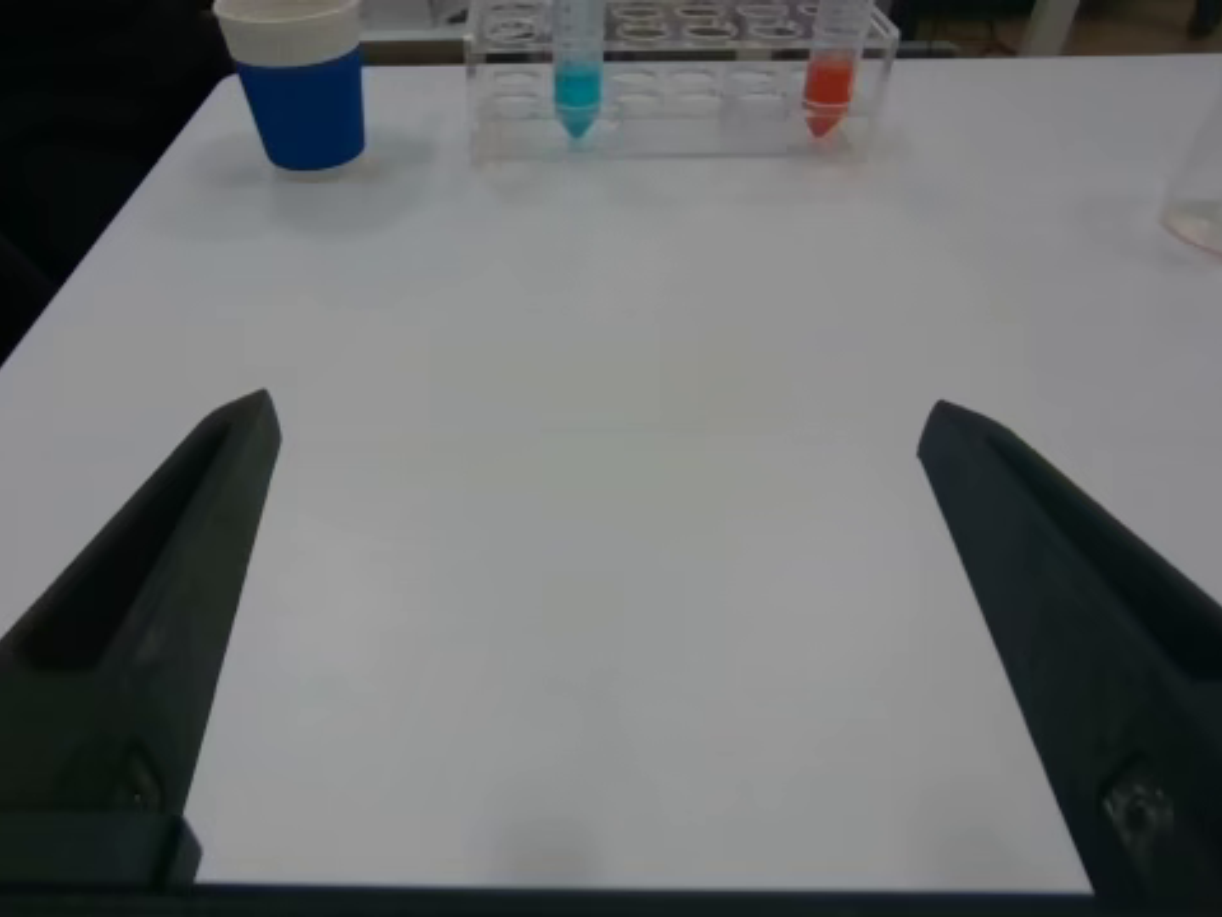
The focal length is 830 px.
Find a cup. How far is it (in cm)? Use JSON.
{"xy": [278, 67], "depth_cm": 43.0}
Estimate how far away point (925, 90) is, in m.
0.567
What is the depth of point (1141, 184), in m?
0.466
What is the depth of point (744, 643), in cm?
25.7
